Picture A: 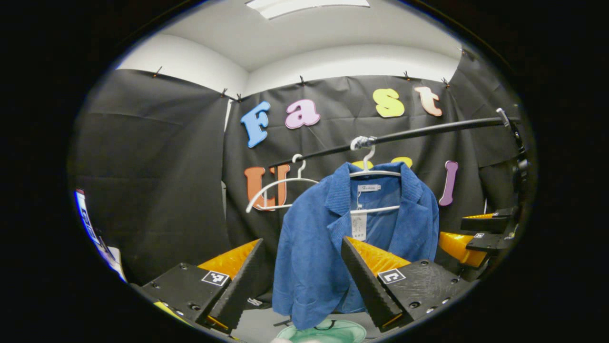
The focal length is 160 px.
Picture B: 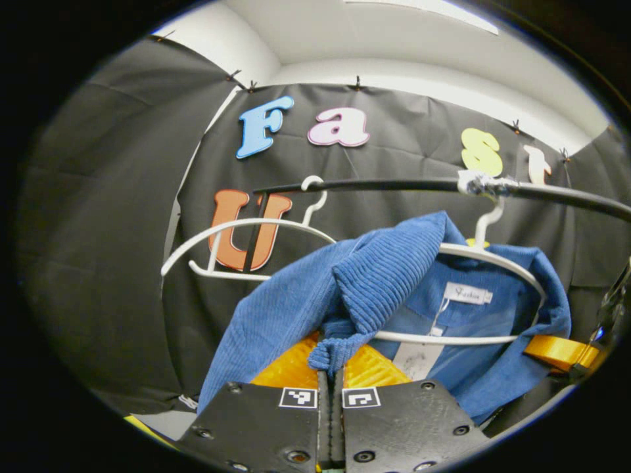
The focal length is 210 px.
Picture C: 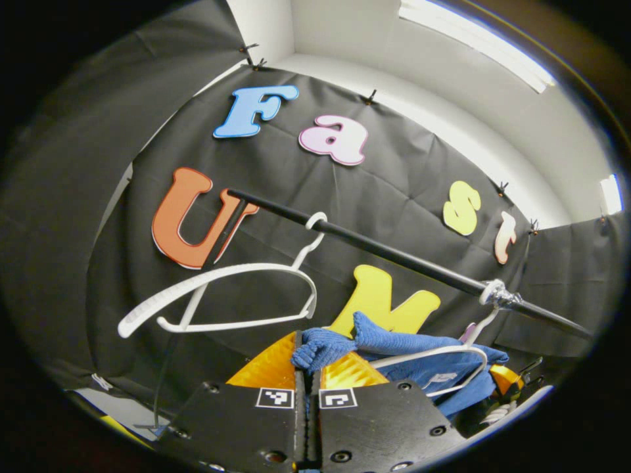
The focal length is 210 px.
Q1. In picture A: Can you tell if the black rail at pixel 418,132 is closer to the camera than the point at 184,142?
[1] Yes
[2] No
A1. 1

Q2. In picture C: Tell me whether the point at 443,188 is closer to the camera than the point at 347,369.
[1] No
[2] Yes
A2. 1

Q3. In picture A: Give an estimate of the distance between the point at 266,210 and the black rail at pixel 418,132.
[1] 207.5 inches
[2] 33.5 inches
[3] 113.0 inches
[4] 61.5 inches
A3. 2

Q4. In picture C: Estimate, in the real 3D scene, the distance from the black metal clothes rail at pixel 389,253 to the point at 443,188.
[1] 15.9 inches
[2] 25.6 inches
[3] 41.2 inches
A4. 2

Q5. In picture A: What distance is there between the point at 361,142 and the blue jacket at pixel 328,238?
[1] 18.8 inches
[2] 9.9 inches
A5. 2

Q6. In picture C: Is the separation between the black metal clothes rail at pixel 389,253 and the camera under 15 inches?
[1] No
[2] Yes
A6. 2

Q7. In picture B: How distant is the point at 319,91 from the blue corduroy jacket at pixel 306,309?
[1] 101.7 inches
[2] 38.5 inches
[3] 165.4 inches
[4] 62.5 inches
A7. 2

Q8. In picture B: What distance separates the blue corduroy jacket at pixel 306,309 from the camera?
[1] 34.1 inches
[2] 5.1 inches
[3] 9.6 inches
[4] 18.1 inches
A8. 2

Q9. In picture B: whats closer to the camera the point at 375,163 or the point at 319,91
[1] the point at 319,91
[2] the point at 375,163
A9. 2

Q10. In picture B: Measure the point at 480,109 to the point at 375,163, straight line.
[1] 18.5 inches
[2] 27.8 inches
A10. 2

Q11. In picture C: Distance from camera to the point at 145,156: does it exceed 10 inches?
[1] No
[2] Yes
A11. 2

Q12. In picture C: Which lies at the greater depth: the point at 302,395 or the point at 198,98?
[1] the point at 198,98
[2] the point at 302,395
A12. 1

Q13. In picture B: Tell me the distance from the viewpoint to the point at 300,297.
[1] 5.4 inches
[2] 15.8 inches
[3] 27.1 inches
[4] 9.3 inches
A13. 1

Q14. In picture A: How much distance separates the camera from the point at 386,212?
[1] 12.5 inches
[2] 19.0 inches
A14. 1

